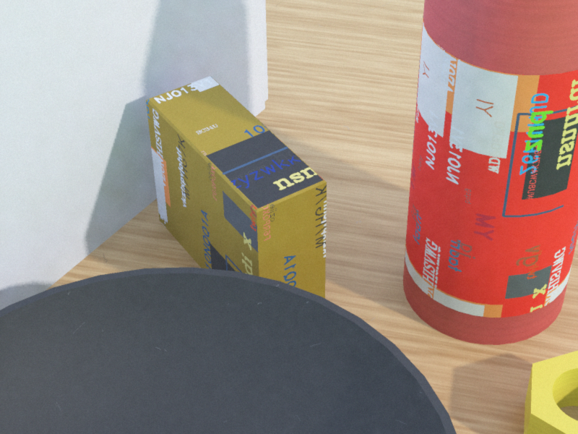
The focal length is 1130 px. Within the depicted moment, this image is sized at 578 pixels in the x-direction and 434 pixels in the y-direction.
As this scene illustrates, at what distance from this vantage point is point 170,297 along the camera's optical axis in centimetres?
39.9

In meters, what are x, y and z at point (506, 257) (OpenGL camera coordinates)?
(0.077, -0.014, -0.399)

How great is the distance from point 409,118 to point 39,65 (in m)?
0.20

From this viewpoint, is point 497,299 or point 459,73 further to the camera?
point 497,299

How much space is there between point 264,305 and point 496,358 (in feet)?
0.31

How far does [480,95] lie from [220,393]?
0.14m

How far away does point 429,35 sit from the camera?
0.37 m

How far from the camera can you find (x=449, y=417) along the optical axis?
34.7 centimetres

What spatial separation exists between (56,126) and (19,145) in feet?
0.06

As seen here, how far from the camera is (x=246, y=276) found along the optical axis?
15.55 inches

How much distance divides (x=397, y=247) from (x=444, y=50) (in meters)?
0.13

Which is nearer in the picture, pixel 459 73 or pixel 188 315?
pixel 459 73

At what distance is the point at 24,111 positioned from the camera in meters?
0.40

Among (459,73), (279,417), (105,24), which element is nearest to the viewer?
(459,73)

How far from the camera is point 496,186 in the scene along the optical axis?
1.243 ft

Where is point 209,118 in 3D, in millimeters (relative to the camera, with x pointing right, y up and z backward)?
(-30, 37, -432)

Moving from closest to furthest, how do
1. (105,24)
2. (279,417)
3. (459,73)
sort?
(459,73), (279,417), (105,24)

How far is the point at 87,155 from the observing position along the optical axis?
1.455 feet

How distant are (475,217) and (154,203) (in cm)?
16.0

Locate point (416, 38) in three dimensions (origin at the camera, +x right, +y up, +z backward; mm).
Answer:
(67, 93, -591)

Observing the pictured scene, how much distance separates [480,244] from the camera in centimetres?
39.7

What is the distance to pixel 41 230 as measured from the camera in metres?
0.44

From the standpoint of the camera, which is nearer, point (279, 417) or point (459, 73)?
point (459, 73)
